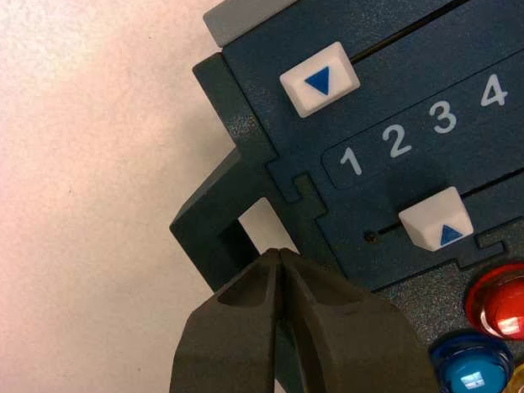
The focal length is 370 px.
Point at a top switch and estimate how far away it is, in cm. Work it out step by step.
Pixel: (320, 81)
Opposite edges: (289, 97), (350, 63)
Apparent span = sqrt((350 - 289)^2 + (97 - 63)^2) = 70 px
Actual span ≈ 1.8 cm
Depth = focal length * actual span / apparent span = 370 * 1.8 / 70 = 9.5 cm
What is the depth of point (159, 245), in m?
0.232
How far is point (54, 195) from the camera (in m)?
0.223
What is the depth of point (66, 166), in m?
0.216
